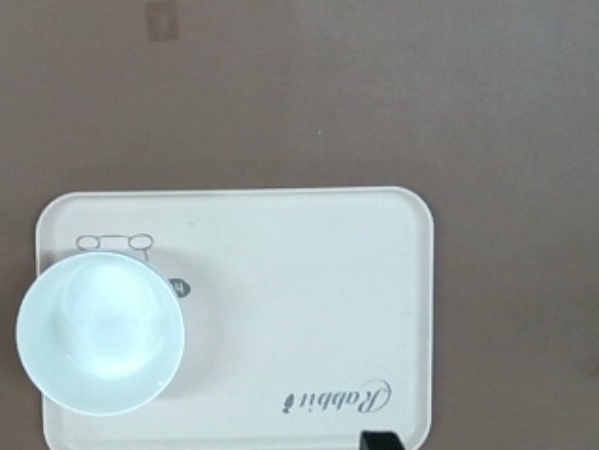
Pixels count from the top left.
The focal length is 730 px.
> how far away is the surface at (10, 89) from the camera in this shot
52.5 cm.
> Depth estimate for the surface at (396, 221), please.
58.5 cm.
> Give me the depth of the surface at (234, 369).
58.5 cm.
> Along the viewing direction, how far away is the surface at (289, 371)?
59.1 cm.
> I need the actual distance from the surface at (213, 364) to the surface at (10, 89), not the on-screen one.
26.6 cm.
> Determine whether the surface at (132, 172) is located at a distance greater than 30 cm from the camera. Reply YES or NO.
YES.
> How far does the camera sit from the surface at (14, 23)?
51.8 cm.
